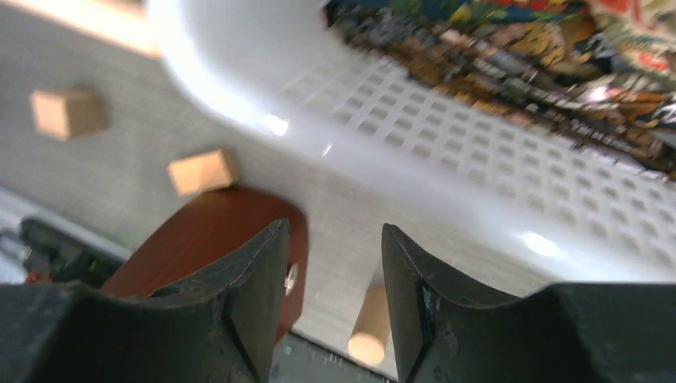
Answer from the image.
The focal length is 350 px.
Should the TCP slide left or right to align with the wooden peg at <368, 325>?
The wooden peg at <368, 325>? right.

